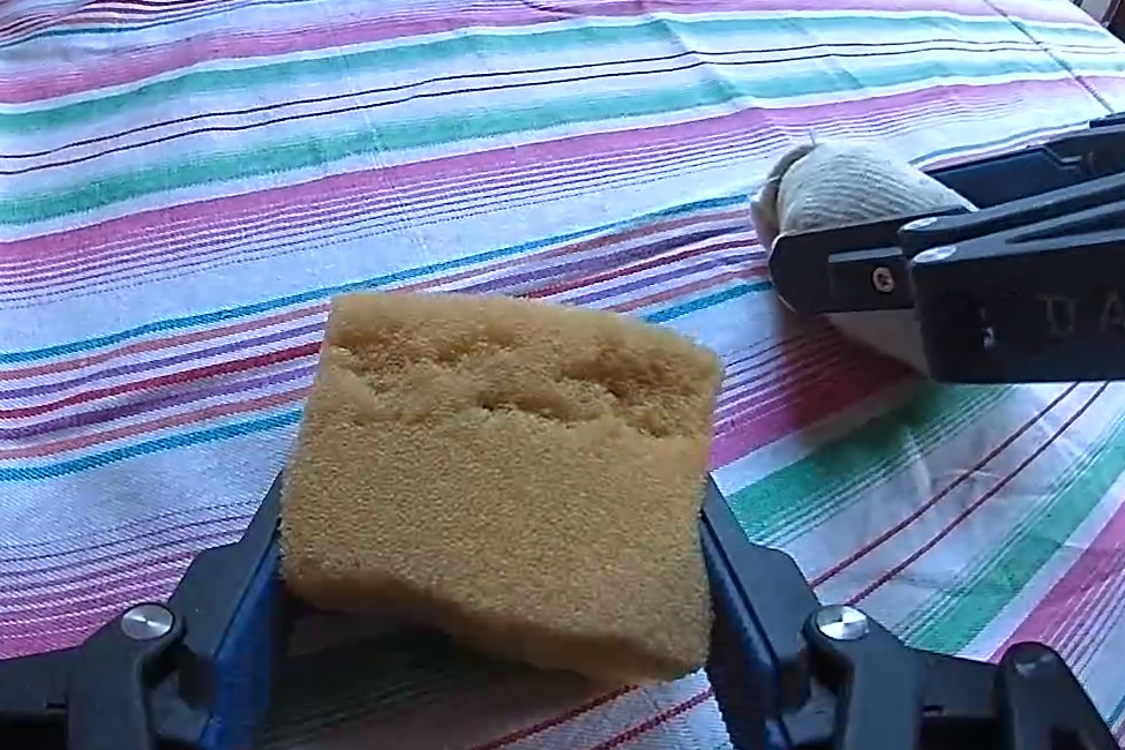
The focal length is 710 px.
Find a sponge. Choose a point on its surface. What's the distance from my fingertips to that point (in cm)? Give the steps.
Where the fingertips would meet: pixel (489, 479), depth ≈ 13.1 cm
Sponge: pixel (496, 470), depth ≈ 10.3 cm
Forward = object depth - fingertip depth = 10.3 - 13.1 = -2.8 cm
Right of the fingertips ≈ 0.1 cm
Down from the fingertips ≈ -0.9 cm
Distance = √(forward² + right² + down²) = √((-2.8)² + 0.1² + (-0.9)²) = 2.9 cm
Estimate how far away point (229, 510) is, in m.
0.122
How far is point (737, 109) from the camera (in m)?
0.236
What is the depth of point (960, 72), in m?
0.298
